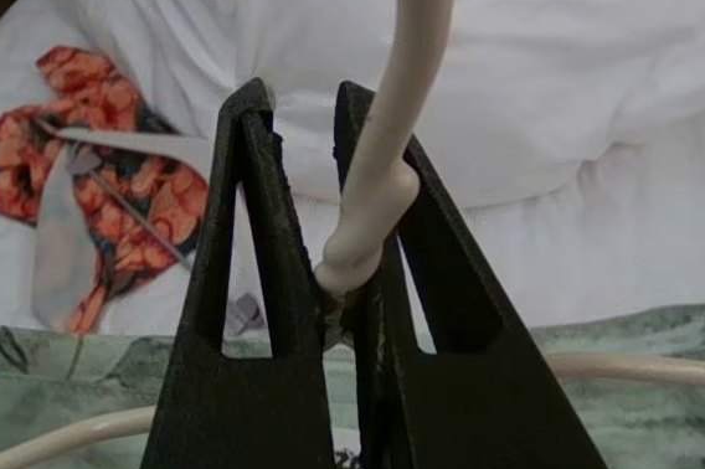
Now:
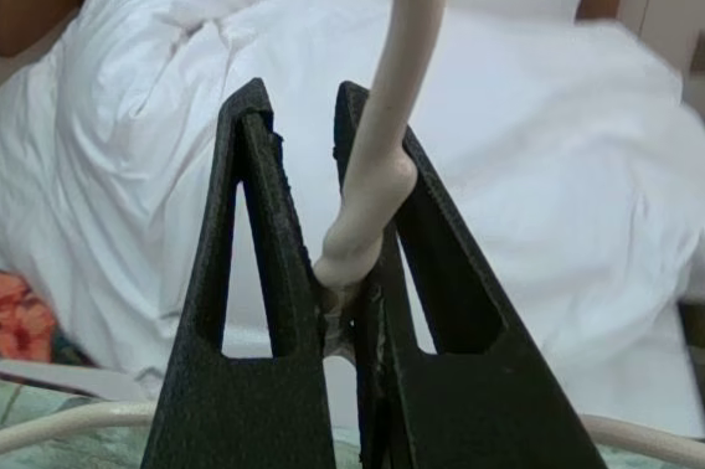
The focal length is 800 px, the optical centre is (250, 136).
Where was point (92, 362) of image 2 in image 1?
[174, 130]
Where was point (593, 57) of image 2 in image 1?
out of view
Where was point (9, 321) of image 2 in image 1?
[96, 97]
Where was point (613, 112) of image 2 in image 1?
out of view
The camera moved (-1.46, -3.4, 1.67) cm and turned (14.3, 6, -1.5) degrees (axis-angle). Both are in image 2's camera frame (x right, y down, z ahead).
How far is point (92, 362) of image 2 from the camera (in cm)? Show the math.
Match in image 1: (174, 130)
Lens distortion: small
With the camera's turn undone = (174, 130) rotated by (-14.3, -6, 1.5) degrees = (82, 332)
Parallax in y = 332 - 362 = -30 px
Pixels from centre = 332 - 136 = 196 px
Depth = (focal length * move down - pixels from centre * move ahead) / parallax = (800 * (-3.4) - 196 * 1.67) / (-30) = (-2720 - 327.32) / (-30) = -3047.32 / (-30) = 101.6 cm
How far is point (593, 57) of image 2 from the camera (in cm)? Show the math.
Match in image 1: out of view, so can't triangulate
Depth by eye: about 107.5 cm
